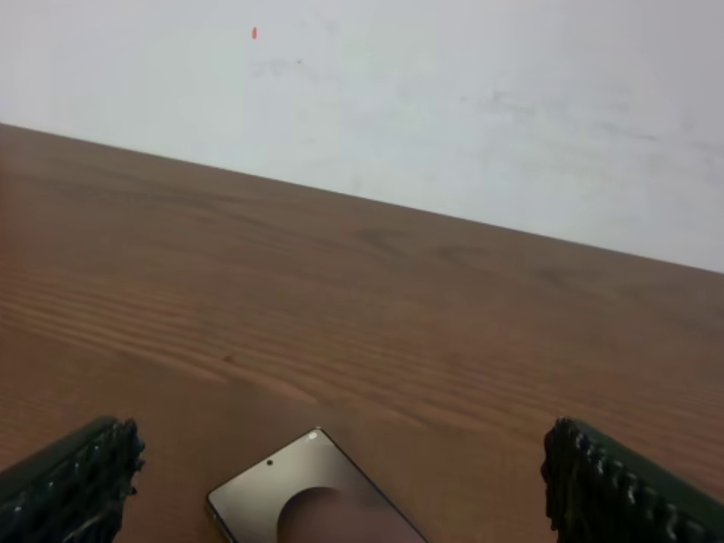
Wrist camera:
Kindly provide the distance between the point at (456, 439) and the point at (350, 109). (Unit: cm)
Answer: ~39.0 centimeters
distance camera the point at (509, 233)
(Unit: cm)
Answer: Around 60.6 centimeters.
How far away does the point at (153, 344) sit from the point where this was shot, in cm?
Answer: Approximately 33.4 centimeters.
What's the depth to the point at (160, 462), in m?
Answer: Its depth is about 0.261 meters.
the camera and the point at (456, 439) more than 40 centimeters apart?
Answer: No
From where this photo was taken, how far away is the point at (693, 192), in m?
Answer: The point at (693, 192) sits about 0.576 meters away.
